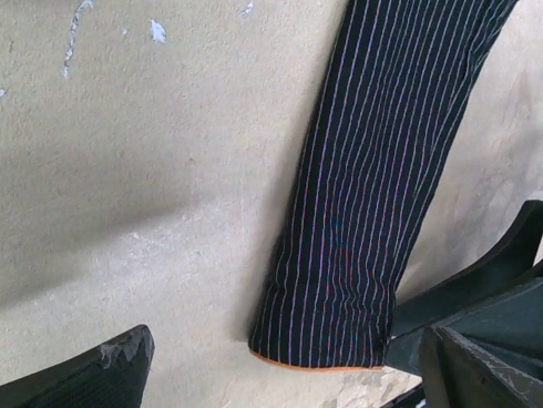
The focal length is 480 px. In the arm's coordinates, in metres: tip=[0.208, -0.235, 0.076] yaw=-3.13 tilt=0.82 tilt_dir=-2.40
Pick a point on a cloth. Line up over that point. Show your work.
Cloth: at (419, 32)
Where the gripper would land: (197, 273)
Gap right in the picture ~ 0.113 m
Gap up in the picture ~ 0.100 m
Picture right, in the arm's axes = (cos(yaw), sin(yaw)) = (cos(-3.13), sin(-3.13)) = (-1.000, -0.012)
Picture up, in the arm's axes = (-sin(yaw), cos(yaw)) = (0.012, -1.000)
Move = gap right * picture right + gap up * picture up = 0.113 * (-1.000, -0.012) + 0.100 * (0.012, -1.000) = (-0.112, -0.101) m
New position = tip + move = (0.208, -0.235) + (-0.112, -0.101) = (0.096, -0.336) m
Length of the move = sqrt((-0.112)**2 + (-0.101)**2) = 0.151 m
Lined up already (within 0.02 m)? 0.151 >= 0.02, so no
